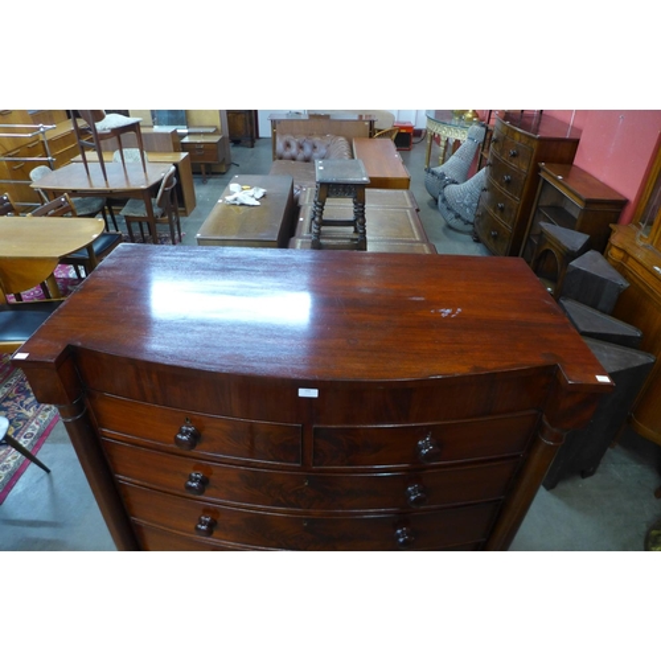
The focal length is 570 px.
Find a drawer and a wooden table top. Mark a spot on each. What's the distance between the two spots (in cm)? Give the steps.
Drawer: at (310, 484), depth ≈ 142.6 cm
Wooden table top: at (321, 315), depth ≈ 137.1 cm
Offset in the image plane ≈ 42.3 cm
Depth offset = 142.6 − 137.1 = 5.5 cm
Total distance = √(offset in the image plane² + depth offset²) = √(42.3² + 5.5²) = 42.7 cm
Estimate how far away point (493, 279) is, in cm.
154.0
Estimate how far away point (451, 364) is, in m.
1.222
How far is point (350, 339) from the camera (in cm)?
129.2
